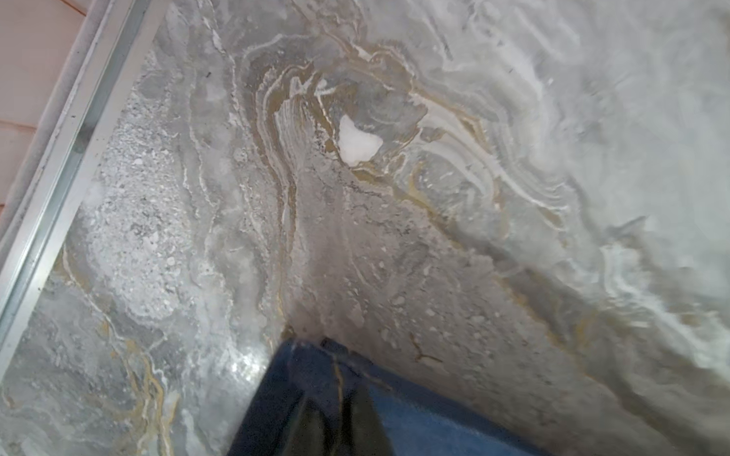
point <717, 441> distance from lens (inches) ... 7.2
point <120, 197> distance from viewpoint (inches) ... 5.7
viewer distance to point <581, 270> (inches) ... 6.5
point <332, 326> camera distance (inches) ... 6.3
